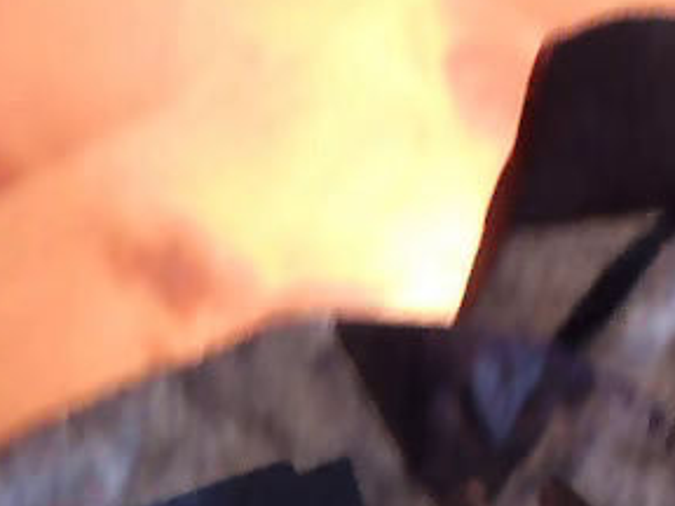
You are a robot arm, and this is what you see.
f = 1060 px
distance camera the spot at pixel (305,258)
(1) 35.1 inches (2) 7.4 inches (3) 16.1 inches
2

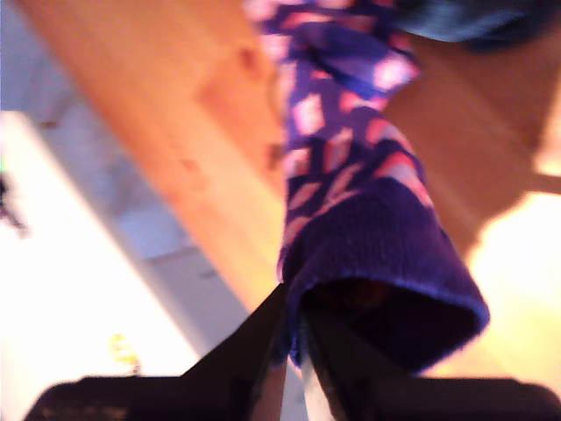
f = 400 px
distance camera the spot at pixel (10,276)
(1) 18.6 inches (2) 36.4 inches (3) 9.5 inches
1

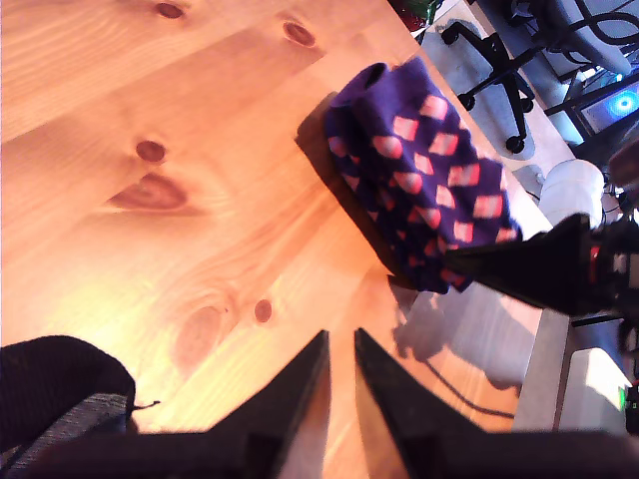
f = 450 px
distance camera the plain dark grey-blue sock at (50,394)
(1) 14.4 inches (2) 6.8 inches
2

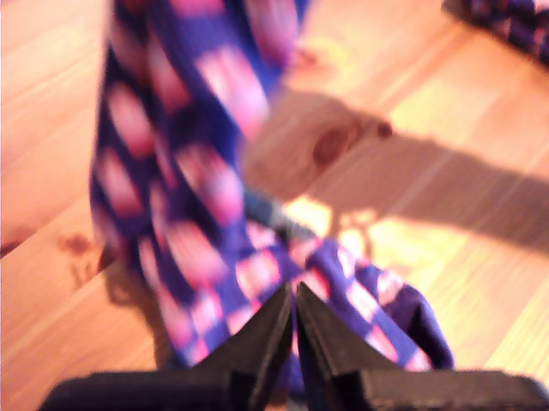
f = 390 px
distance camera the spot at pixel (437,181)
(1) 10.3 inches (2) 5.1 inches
1

